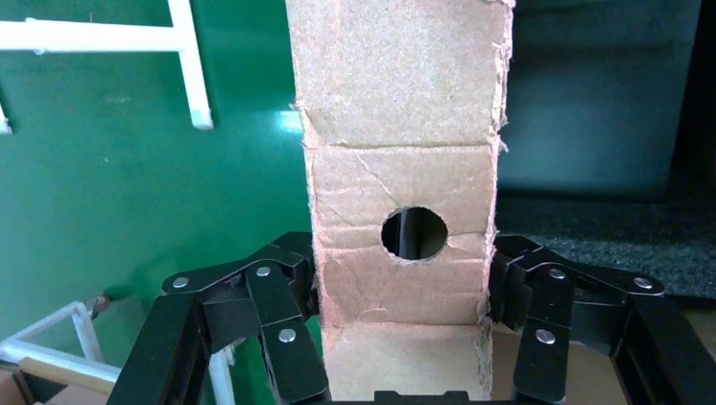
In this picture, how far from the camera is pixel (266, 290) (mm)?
I'd say 113 mm.
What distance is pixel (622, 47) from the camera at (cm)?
It's about 35.3 cm away.
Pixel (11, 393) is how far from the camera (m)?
Roughly 1.268 m from the viewpoint.
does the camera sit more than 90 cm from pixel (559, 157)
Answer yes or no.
No
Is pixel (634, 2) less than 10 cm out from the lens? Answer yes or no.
No
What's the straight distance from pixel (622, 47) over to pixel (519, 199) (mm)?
That's roughly 156 mm.
